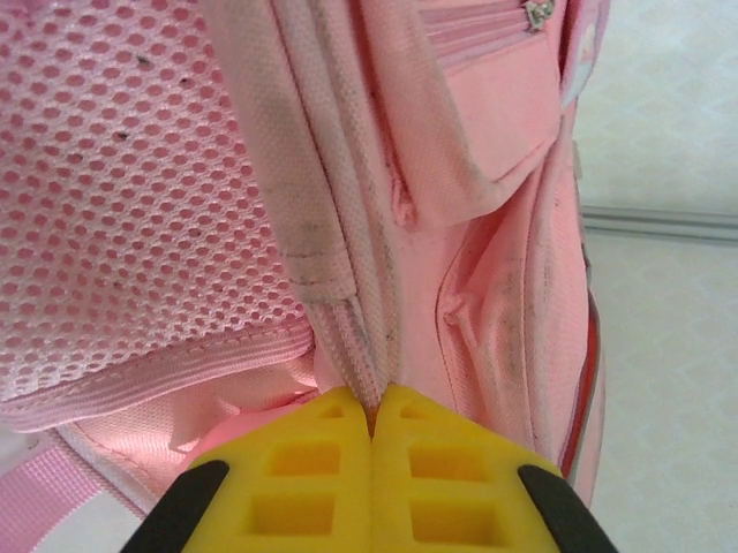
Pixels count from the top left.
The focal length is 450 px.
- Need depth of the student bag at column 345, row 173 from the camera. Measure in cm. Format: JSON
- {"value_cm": 7.6}
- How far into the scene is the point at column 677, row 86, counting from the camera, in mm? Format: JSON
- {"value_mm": 454}
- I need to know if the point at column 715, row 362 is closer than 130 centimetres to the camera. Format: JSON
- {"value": true}
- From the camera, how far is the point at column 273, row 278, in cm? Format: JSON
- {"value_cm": 10.1}
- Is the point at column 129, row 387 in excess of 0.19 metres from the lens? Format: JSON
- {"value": false}
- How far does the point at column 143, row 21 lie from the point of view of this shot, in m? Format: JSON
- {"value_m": 0.072}
